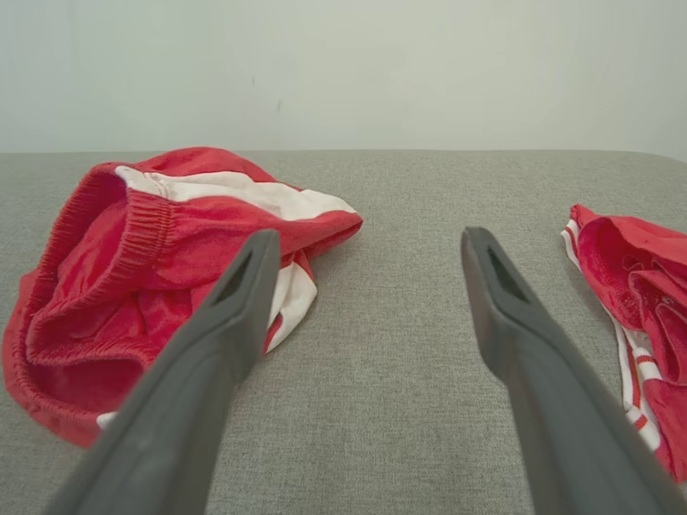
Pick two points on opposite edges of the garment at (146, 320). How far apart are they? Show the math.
Real span ≈ 17.2 cm
Opposite edges: (71, 441), (247, 160)
Apparent span = √((247 - 71)² + (441 - 160)²) = 332 px
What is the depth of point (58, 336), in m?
0.199
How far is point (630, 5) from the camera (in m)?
0.582
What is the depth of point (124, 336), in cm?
20.5
